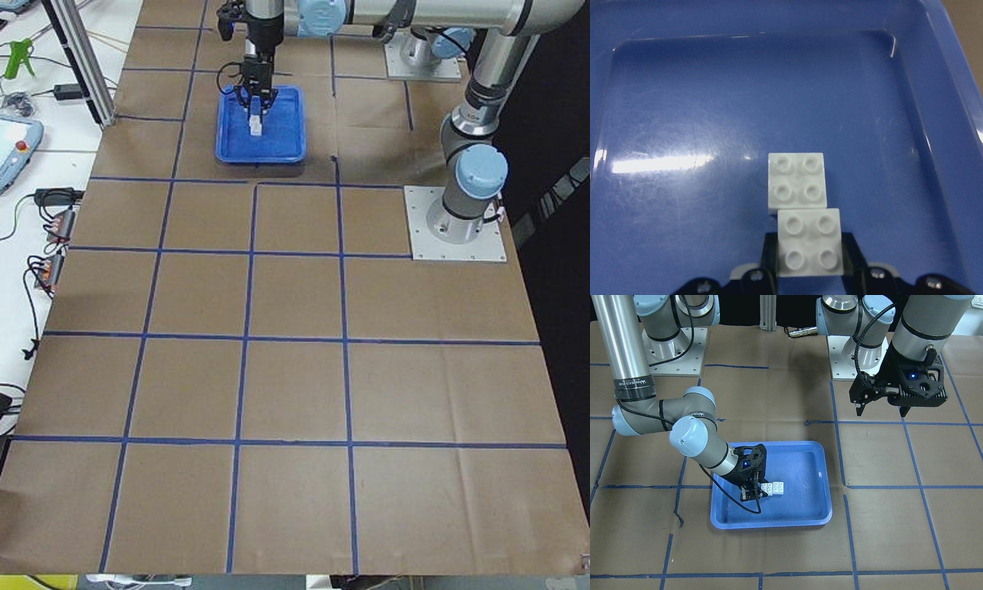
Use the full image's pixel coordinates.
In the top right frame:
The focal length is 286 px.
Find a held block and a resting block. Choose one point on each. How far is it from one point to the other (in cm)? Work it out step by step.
Held block: at (810, 243), depth: about 14.5 cm
Resting block: at (796, 182), depth: about 15.8 cm
Offset across the image: about 3.0 cm
Depth offset = 15.8 - 14.5 = 1.3 cm
Straight-line distance = sqrt(offset across the image^2 + depth offset^2) = sqrt(3.0^2 + 1.3^2) = 3.3 cm
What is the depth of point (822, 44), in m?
0.22
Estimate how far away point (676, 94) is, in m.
0.20
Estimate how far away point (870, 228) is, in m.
0.17
